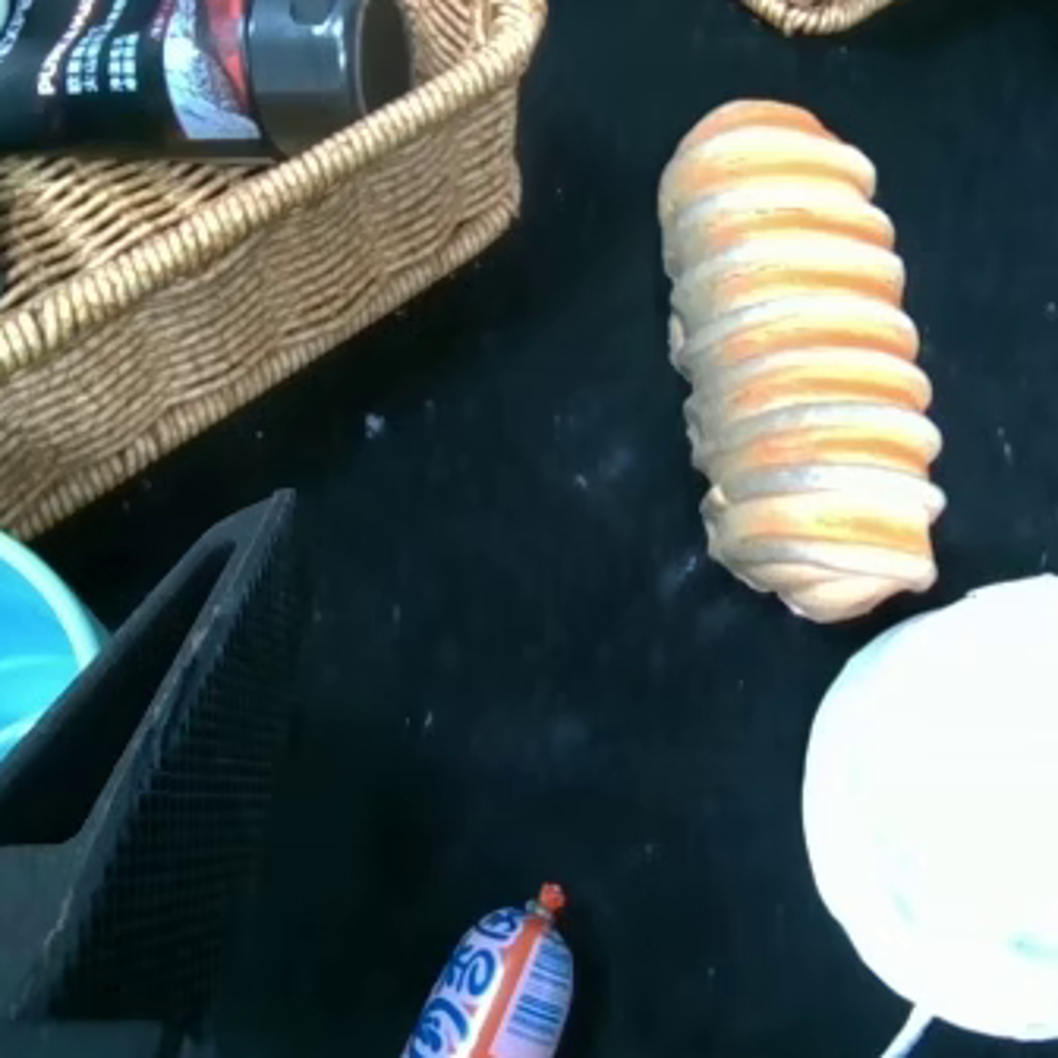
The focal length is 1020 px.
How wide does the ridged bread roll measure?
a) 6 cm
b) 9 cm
a)
